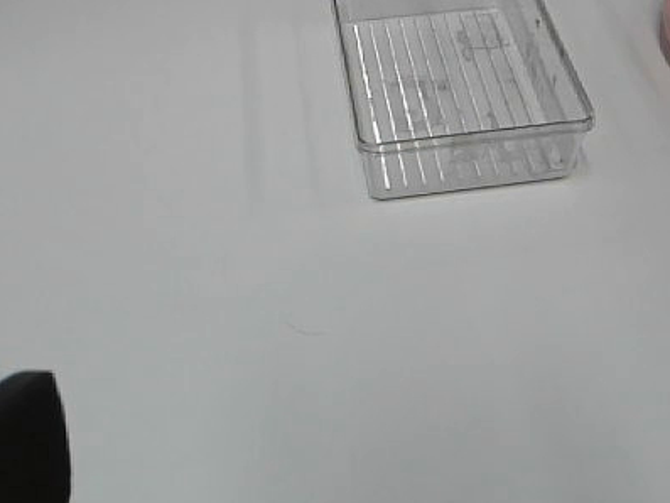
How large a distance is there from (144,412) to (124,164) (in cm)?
16.9

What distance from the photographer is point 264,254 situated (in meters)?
0.46

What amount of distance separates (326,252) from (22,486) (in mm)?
348

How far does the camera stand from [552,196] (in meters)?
0.47

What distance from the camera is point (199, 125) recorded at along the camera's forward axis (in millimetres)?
525

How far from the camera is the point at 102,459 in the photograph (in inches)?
15.33

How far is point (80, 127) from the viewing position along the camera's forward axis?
529mm

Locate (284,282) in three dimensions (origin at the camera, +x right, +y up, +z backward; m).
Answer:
(-0.027, -0.016, -0.445)

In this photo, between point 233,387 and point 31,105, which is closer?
point 233,387

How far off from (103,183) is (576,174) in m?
0.28

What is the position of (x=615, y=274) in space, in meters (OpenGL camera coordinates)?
(0.149, -0.012, -0.435)

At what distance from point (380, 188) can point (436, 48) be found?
0.465ft

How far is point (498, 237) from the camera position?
45.6 cm

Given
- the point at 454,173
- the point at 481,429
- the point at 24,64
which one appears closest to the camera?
the point at 481,429

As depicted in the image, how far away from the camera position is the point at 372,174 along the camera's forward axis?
472mm

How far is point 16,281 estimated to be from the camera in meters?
0.46

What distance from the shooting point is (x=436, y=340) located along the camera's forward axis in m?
0.42

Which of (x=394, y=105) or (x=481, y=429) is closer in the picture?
(x=481, y=429)

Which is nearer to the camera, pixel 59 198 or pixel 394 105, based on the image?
pixel 59 198

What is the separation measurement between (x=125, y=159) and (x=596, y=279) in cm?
28.3

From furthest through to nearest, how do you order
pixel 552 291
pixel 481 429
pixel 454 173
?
pixel 454 173 → pixel 552 291 → pixel 481 429

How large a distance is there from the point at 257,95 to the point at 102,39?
5.00 inches

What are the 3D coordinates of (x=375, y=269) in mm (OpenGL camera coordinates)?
(22, -10, -447)
